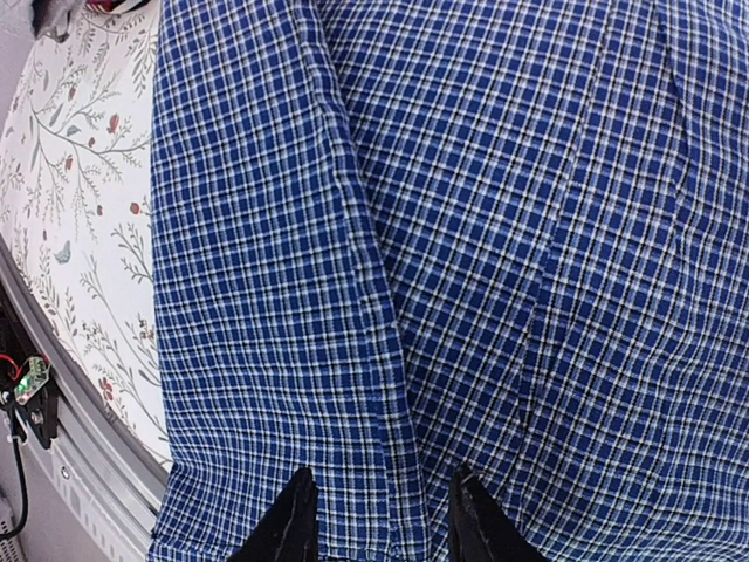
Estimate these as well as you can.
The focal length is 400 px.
Q: For pointing straight at the fabric at (451, 227), is the needed shift up or down in the camera frame?
A: Up.
Q: Work out how far left or right the fabric at (451, 227) is from the claw.
A: Right 2 cm.
Q: Find the distance between the fabric at (451, 227) and the camera.
A: Approx. 12 cm.
